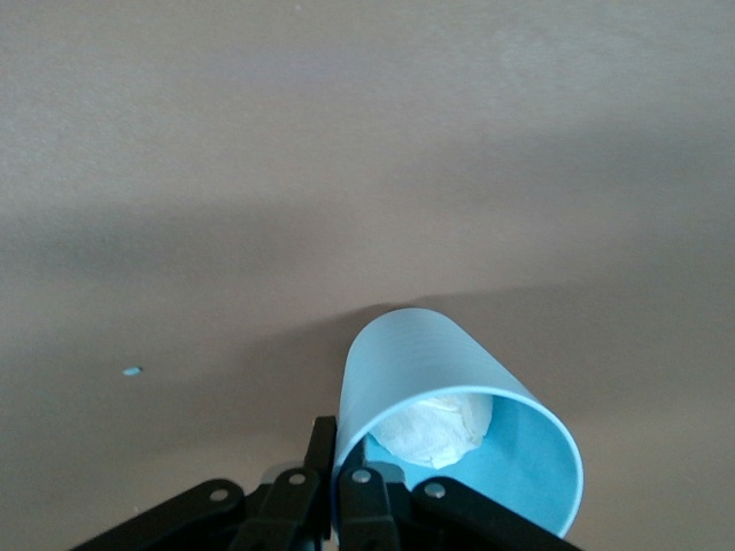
I'd like to know how much farther the surface at (579, 512) is than the surface at (636, 154) from where the camera is. (Unit: cm) No need to be exact. 6 cm
I'd like to know how much farther the surface at (128, 340) is than the tilted blue cup at (414, 366) from where the camera is. (Unit: cm) No need to be exact. 7 cm
